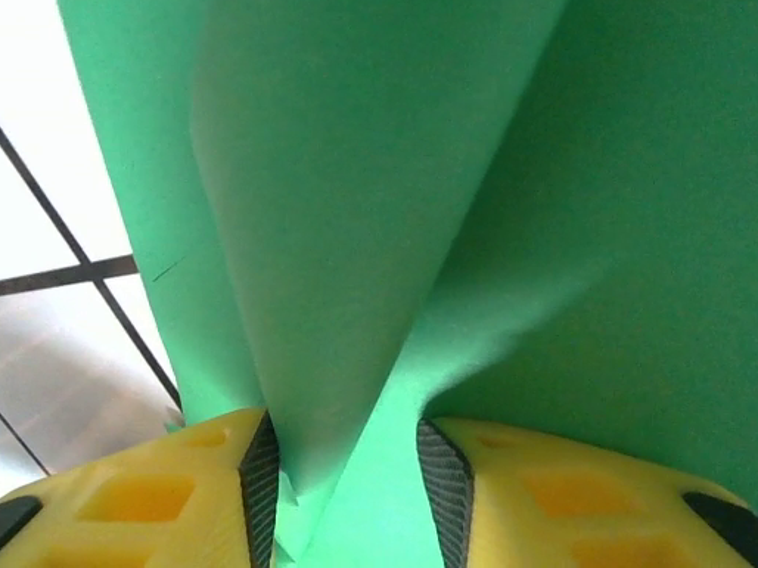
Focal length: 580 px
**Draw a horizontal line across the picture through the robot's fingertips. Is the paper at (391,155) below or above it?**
Above.

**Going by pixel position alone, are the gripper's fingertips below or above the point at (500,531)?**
Above.

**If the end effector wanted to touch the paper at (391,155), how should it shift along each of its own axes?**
Right by 0.3 centimetres; up by 5.0 centimetres; back by 0.8 centimetres.

